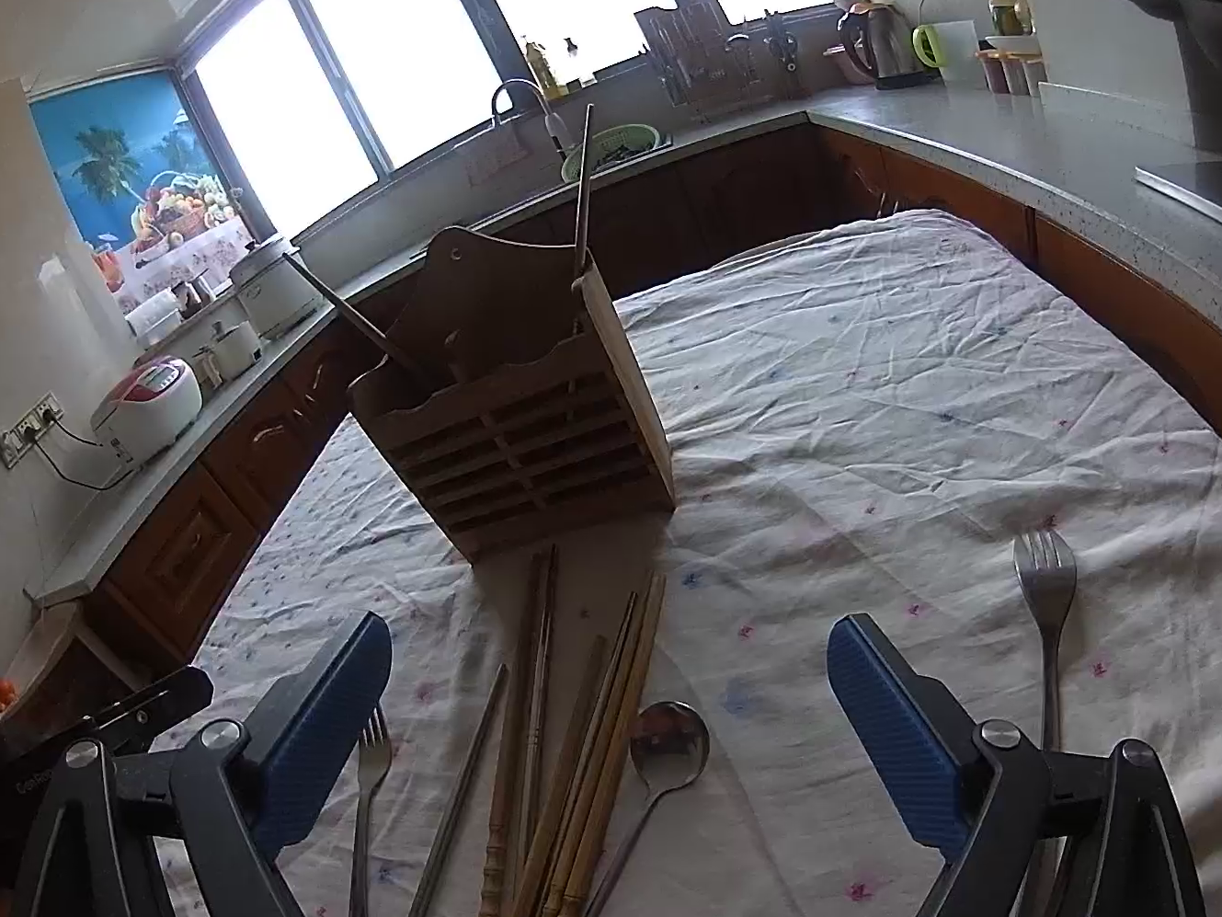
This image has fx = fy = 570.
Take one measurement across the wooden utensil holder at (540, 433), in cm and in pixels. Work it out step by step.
True span ≈ 18.7 cm
Edges: (434, 238), (554, 533)
Span in the image = sqrt((554 - 434)^2 + (533 - 238)^2) = 318 px
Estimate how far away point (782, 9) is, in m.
1.422
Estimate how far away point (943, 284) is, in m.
0.375
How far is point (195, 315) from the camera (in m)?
1.503
